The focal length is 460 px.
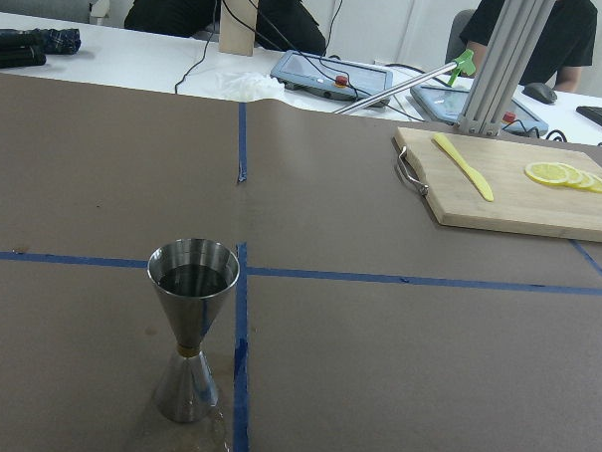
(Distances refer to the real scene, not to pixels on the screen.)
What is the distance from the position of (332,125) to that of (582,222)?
1.204 ft

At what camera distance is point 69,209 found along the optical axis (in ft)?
1.477

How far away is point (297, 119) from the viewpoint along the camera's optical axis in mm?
720

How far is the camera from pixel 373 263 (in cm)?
46.3

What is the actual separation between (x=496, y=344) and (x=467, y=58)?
41.41 inches

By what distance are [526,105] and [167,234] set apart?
49.50 inches

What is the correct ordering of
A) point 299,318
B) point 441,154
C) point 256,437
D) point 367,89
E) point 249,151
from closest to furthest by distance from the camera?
point 256,437 < point 299,318 < point 249,151 < point 441,154 < point 367,89

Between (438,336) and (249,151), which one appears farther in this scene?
(249,151)

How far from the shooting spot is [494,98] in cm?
75.0

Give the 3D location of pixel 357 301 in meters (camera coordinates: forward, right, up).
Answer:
(0.415, 0.051, -0.067)

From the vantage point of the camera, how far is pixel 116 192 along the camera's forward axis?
485 millimetres

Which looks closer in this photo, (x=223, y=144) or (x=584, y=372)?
(x=584, y=372)

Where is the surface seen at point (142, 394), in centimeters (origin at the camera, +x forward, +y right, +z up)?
(30.6, -10.6, -11.3)

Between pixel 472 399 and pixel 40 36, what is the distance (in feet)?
3.534

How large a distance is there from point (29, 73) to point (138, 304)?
80.8 cm

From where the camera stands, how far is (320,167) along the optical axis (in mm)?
607

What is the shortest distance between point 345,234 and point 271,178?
0.417 ft

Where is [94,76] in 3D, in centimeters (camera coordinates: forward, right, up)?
(99.1, -44.4, 32.1)

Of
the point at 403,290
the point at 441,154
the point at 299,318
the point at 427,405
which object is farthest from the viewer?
the point at 441,154

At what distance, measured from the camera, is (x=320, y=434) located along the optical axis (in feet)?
0.999

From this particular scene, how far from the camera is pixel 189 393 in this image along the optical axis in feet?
0.956

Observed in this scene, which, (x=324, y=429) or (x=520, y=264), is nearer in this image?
(x=324, y=429)

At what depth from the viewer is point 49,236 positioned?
1.359ft
